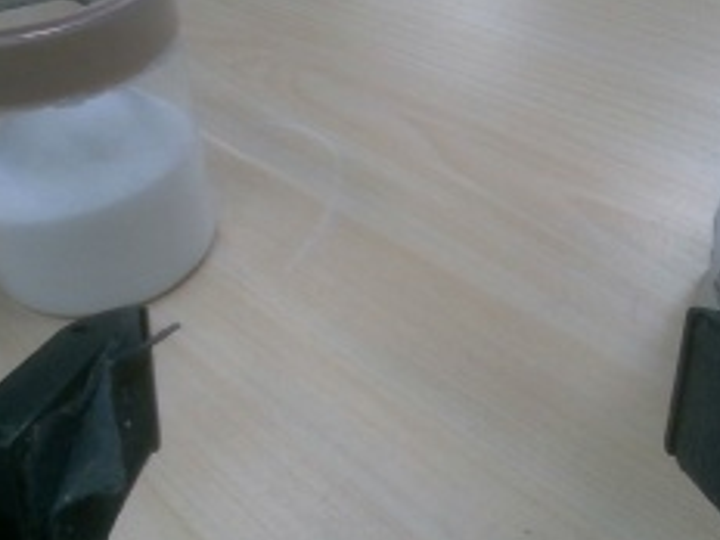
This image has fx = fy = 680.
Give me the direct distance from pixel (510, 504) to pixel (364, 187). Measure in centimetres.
14.0 centimetres.

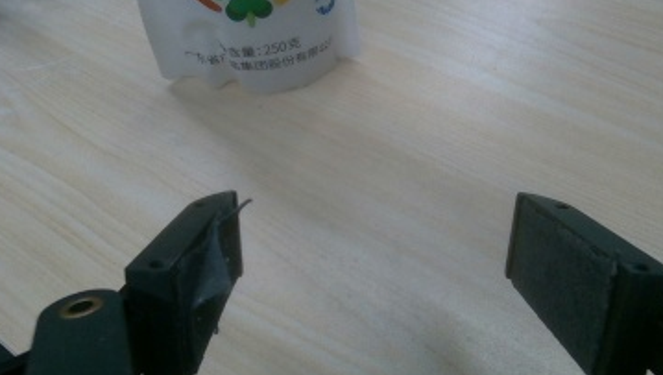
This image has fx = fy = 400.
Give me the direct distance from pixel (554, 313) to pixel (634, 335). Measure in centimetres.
1.5 centimetres.

